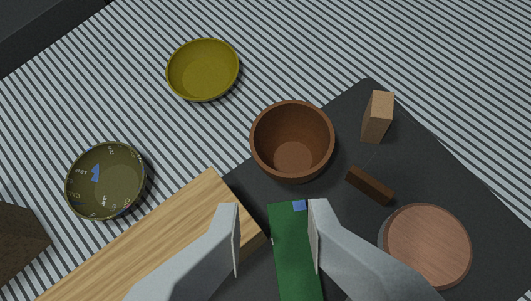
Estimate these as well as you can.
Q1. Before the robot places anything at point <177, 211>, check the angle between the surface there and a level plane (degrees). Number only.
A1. 0

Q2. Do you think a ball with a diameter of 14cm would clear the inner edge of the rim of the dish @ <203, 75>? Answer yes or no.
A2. No

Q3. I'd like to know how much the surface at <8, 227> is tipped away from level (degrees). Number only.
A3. 90

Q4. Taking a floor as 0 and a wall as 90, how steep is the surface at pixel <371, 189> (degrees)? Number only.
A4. 89

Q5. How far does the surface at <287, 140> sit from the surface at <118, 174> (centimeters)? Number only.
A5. 22

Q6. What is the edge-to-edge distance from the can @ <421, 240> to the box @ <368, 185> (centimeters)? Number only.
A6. 1

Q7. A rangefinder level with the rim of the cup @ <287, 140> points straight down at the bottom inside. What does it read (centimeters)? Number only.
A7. 7

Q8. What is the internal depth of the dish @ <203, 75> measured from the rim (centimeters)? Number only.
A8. 2

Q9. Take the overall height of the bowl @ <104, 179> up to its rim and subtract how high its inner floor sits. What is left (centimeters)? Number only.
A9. 3

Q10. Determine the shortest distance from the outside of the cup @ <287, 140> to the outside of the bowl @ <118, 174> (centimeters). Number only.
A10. 13

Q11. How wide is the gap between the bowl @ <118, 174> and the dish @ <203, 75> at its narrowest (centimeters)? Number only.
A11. 9

